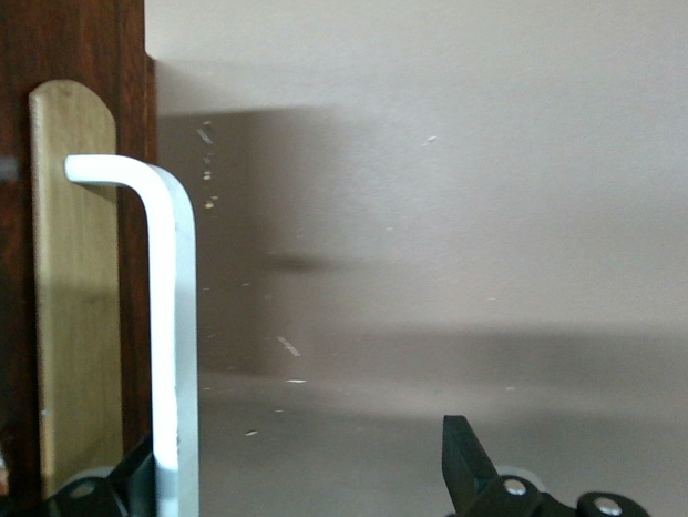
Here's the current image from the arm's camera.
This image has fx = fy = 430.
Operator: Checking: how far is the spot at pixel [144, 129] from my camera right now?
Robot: 0.168 metres.
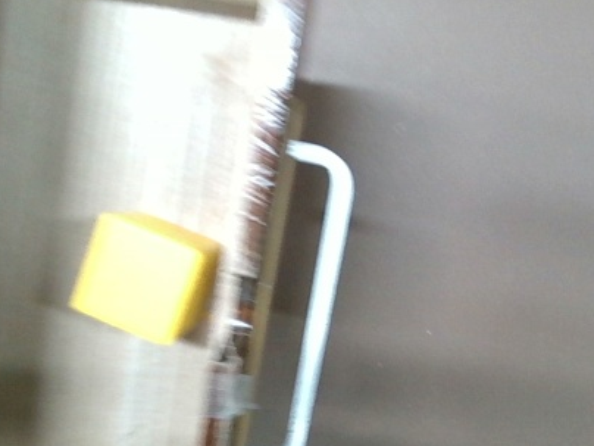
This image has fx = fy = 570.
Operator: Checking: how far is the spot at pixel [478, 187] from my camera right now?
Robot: 0.409 metres.
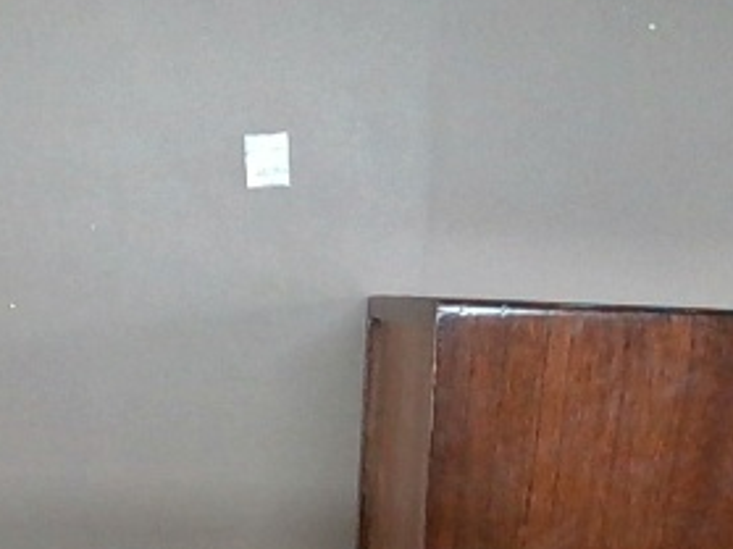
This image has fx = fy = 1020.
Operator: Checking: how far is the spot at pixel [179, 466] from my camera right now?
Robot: 0.568 metres.
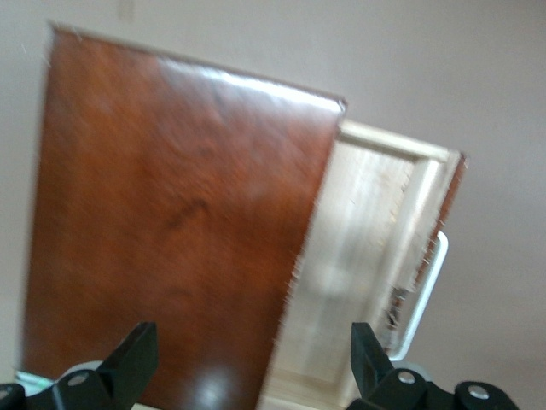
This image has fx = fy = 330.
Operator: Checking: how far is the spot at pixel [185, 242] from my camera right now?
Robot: 0.305 metres.
